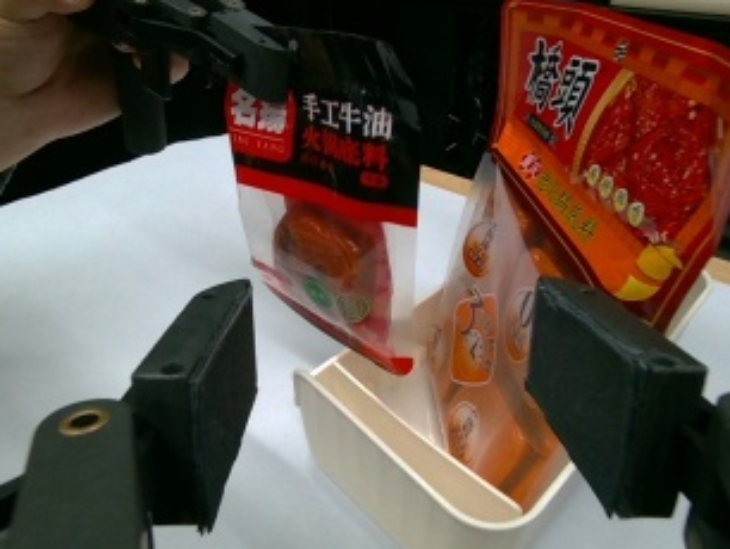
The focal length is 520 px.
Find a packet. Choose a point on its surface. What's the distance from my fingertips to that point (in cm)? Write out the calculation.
Where the fingertips would meet: pixel (390, 309), depth ≈ 11.2 cm
Packet: pixel (323, 149), depth ≈ 21.5 cm
Ahead = object depth - fingertip depth = 21.5 - 11.2 = 10.3 cm
Right of the fingertips ≈ -2.0 cm
Down from the fingertips ≈ -6.0 cm
Total distance = sqrt(ahead^2 + right^2 + down^2) = sqrt(10.3^2 + (-2.0)^2 + (-6.0)^2) = 12.1 cm
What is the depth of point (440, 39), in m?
1.663
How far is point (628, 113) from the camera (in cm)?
19.6
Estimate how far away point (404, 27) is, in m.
1.626
